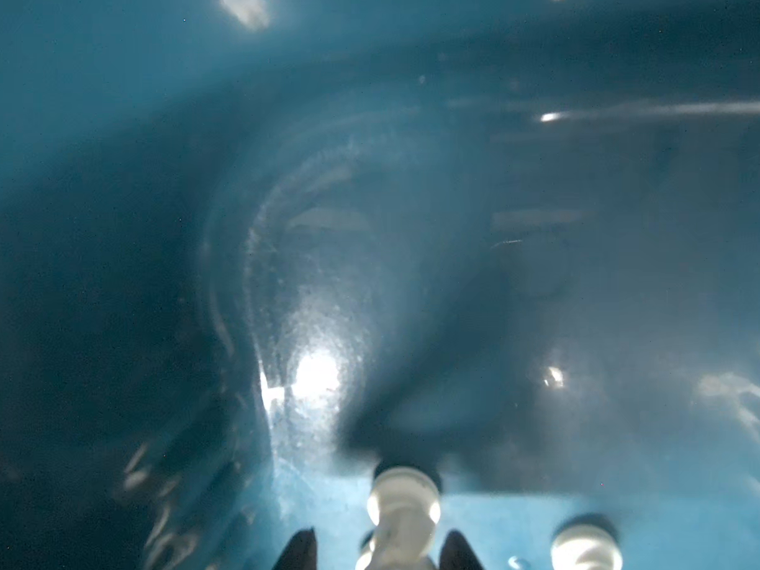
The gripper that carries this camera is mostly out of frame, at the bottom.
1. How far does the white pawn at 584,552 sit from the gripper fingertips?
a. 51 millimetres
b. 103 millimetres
a. 51 millimetres
